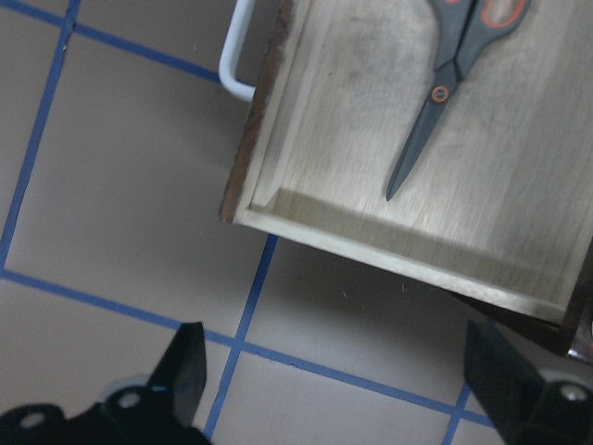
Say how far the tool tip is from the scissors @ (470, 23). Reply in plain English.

The gap from the gripper tips to the scissors @ (470, 23) is around 24.0 centimeters.

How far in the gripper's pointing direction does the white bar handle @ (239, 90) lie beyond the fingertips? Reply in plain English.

Projected onto the approach axis, the distance from the fingertips to the white bar handle @ (239, 90) comes to 13.9 centimeters.

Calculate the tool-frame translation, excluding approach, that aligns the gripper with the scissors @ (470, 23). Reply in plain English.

The alignment correction needed for the scissors @ (470, 23) in the tool frame is 9.7 centimeters to the right and 14.2 centimeters up.

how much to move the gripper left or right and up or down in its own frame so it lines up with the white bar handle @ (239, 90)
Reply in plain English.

Aligning the claw with the white bar handle @ (239, 90) in the end effector's frame takes 5.6 centimeters to the left and 9.6 centimeters up.

